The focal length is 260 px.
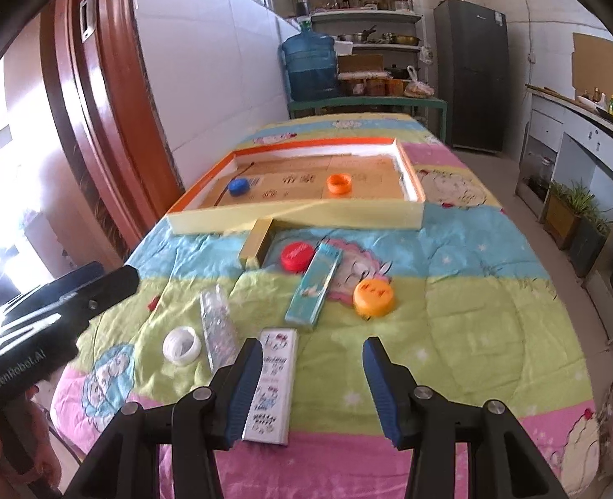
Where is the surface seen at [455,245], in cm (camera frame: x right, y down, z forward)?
(14.5, -0.7, 21.9)

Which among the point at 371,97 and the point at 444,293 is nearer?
the point at 444,293

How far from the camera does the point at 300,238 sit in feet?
0.841

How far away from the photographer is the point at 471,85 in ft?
4.867

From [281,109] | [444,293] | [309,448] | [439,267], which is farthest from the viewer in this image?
[281,109]

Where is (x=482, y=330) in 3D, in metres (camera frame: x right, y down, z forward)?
(0.128, 0.055, 0.147)

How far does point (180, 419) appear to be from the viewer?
0.056 m

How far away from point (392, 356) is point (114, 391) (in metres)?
0.225

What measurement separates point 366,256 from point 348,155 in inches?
10.29

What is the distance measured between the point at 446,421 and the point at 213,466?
68 millimetres

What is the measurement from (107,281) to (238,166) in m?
0.397

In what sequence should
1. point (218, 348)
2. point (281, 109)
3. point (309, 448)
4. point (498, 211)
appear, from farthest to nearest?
point (281, 109), point (498, 211), point (218, 348), point (309, 448)

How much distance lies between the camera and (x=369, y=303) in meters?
0.173

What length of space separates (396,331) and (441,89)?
2.463 meters

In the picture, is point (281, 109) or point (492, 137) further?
point (492, 137)

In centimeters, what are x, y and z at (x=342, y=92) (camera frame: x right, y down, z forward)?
(17.9, -83.7, 116.6)

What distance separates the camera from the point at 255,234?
0.820 ft

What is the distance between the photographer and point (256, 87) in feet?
2.566

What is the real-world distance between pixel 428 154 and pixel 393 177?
148 millimetres

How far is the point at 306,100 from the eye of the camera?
1187mm

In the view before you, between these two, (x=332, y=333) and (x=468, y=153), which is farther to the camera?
(x=468, y=153)

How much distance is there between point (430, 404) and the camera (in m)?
0.065

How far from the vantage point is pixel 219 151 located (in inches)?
22.83
